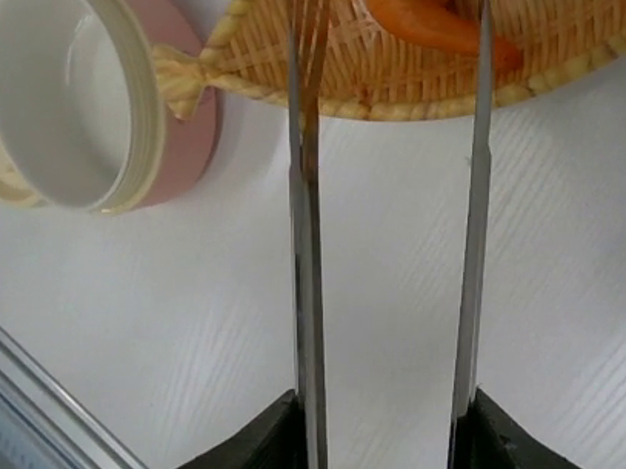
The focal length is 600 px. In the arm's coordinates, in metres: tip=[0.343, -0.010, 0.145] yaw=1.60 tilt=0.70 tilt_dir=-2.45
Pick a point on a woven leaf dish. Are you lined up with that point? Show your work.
Woven leaf dish: pixel (576, 6)
Where the gripper would land if it went straight down: (528, 275)
Offset right in the image ~ 0.013 m
Offset up in the image ~ 0.104 m
Image right, in the arm's axes = (cos(yaw), sin(yaw)) = (cos(1.60), sin(1.60)) = (-0.029, 1.000)
Image up, in the arm's axes = (-sin(yaw), cos(yaw)) = (-1.000, -0.029)
Move = offset right * image right + offset up * image up = 0.013 * (-0.029, 1.000) + 0.104 * (-1.000, -0.029) = (-0.104, 0.010) m
Target = tip + move = (0.343, -0.010) + (-0.104, 0.010) = (0.239, 0.000) m
Distance to move = sqrt((-0.104)**2 + 0.010**2) = 0.104 m
Lined up (within 0.02 m)? 0.104 >= 0.02, so no
